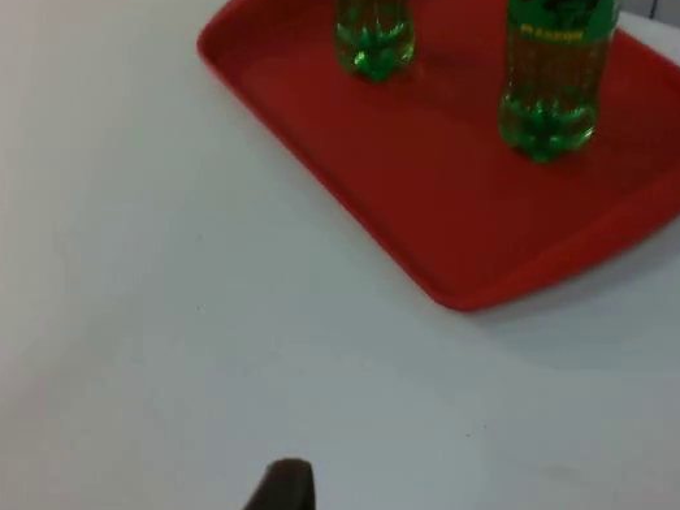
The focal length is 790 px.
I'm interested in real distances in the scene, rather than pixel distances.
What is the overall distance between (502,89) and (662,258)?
150mm

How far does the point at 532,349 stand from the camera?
0.451 metres

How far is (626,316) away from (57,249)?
370 mm

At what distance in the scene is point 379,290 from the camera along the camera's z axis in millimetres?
490

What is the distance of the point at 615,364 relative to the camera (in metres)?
0.439

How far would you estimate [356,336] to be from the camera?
47.1cm

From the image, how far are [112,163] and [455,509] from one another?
35.7 centimetres

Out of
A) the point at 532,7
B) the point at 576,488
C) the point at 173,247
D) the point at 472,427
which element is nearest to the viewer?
the point at 576,488

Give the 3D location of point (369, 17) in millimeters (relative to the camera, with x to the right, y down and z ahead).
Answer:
(21, -167, 572)

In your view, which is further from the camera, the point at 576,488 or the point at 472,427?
the point at 472,427

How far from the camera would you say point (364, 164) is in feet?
1.818

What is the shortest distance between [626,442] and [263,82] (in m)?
0.377

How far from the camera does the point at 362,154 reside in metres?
0.561

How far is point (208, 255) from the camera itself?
20.68 inches

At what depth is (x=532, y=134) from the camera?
524 mm

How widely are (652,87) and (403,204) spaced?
7.71 inches

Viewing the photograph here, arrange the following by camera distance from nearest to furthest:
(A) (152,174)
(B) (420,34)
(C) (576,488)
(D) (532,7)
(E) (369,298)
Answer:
(C) (576,488), (D) (532,7), (E) (369,298), (A) (152,174), (B) (420,34)

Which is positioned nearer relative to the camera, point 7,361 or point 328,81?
point 7,361

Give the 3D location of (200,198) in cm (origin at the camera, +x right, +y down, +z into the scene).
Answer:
(-9.7, -3.9, 55.9)

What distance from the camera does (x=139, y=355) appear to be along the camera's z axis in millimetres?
482

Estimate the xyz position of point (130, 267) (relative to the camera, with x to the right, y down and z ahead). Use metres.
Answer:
(-0.138, 0.008, 0.527)

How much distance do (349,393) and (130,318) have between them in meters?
0.152

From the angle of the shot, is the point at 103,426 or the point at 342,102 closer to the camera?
the point at 103,426
